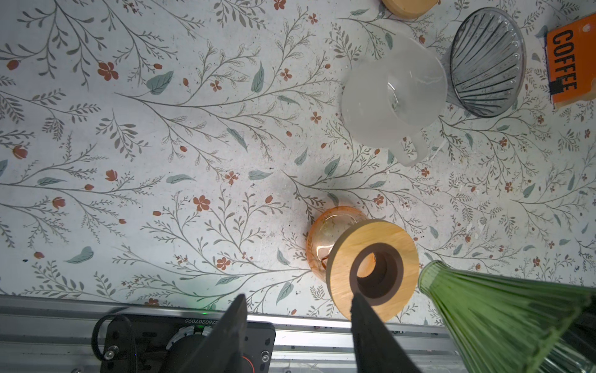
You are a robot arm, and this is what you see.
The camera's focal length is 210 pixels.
- Up or down in the image: which way must the wooden collar at (348, 252) move to reach the grey dripper at (486, 61)?
- Up.
- Is the straight-line distance from the robot's fingertips to the frosted pitcher at (386, 103) at most 41 cm?
- Yes.
- Relative to the gripper, is the grey dripper at (486, 61) positioned on the left or the right in this image?
- Right.
